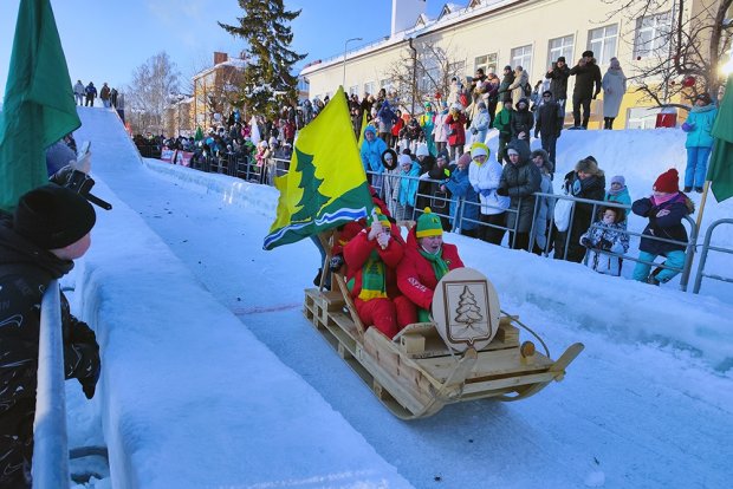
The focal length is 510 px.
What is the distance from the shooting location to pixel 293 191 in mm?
4379

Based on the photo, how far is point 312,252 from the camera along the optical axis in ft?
22.9

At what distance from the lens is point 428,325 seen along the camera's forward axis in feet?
9.57

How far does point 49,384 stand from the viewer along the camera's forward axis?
1124mm

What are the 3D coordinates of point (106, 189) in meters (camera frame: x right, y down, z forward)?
(-4.68, -0.99, 9.18)

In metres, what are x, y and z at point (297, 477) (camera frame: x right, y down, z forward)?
(-0.21, 0.72, 1.57)

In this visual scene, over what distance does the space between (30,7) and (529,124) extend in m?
9.40

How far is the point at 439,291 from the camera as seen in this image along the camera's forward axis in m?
2.86

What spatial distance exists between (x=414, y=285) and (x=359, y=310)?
18.5 inches

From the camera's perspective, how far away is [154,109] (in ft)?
190

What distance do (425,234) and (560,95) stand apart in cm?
981

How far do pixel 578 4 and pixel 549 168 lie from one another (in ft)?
49.6

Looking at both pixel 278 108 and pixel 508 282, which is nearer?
pixel 508 282

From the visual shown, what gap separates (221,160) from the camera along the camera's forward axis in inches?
735

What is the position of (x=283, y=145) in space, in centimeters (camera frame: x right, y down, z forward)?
(-253, -300, 1544)

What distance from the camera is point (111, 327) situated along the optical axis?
103 inches

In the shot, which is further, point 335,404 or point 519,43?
point 519,43

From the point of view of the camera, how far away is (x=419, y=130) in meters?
13.8

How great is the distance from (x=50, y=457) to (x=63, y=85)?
286 centimetres

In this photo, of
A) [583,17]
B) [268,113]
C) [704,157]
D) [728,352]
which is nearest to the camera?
[728,352]

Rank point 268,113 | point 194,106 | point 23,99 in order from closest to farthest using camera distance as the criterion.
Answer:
point 23,99, point 268,113, point 194,106

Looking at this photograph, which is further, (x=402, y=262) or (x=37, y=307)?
(x=402, y=262)

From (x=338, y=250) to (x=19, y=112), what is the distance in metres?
2.40
